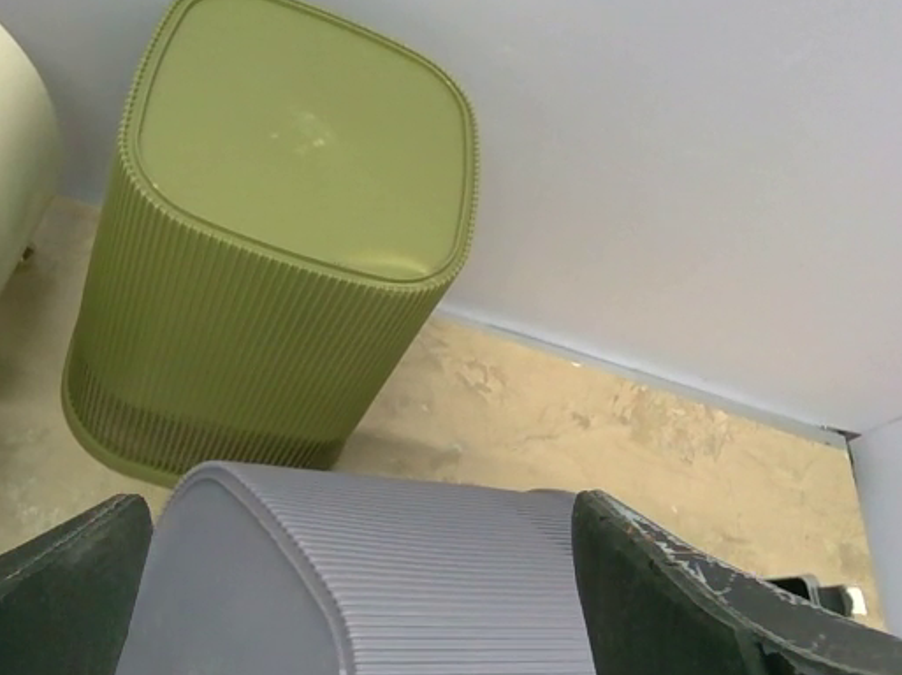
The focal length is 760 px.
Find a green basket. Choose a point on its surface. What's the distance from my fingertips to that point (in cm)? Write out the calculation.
Where the fingertips would meet: at (363, 505), depth ≈ 14.8 cm
Green basket: at (283, 238), depth ≈ 38.7 cm
Forward = object depth - fingertip depth = 38.7 - 14.8 = 23.9 cm
Right of the fingertips ≈ -5.2 cm
Down from the fingertips ≈ -9.8 cm
Total distance = √(forward² + right² + down²) = √(23.9² + (-5.2)² + (-9.8)²) = 26.3 cm
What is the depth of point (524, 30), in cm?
52.6
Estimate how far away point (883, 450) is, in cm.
95.9
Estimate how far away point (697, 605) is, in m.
0.093
